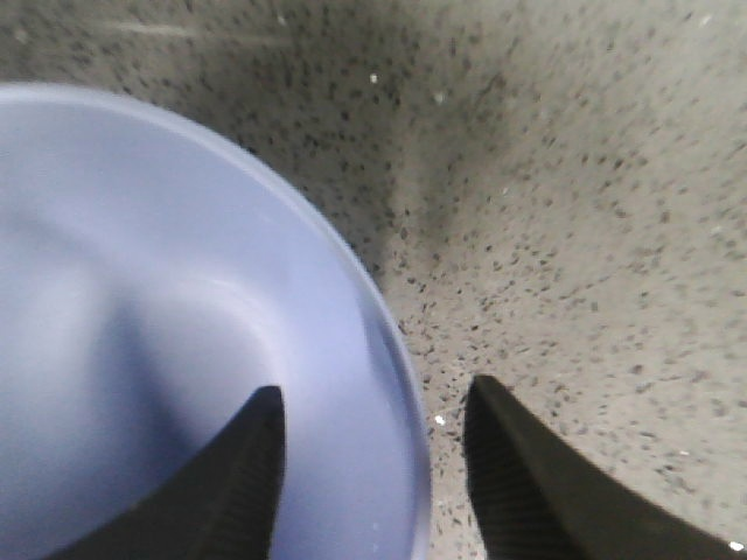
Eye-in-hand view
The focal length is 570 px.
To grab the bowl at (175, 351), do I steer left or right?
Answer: Left
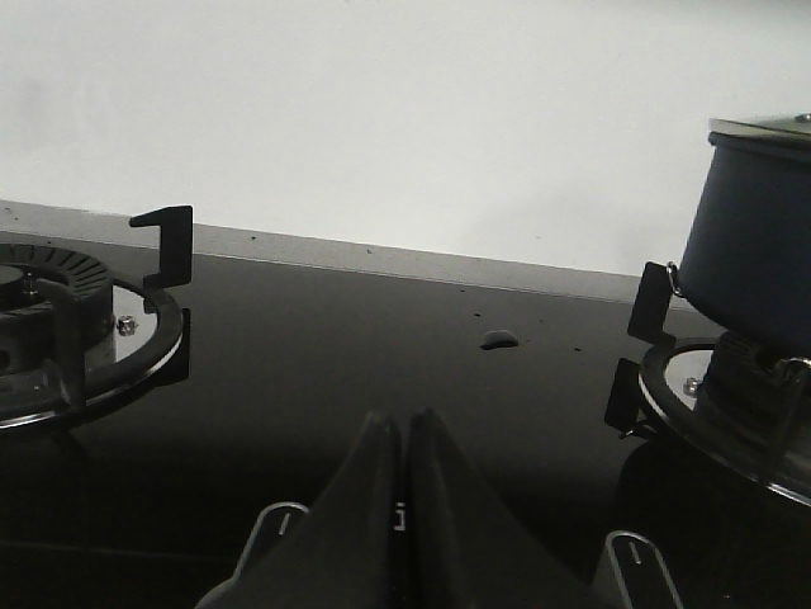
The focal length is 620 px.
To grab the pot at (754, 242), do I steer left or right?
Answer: Right
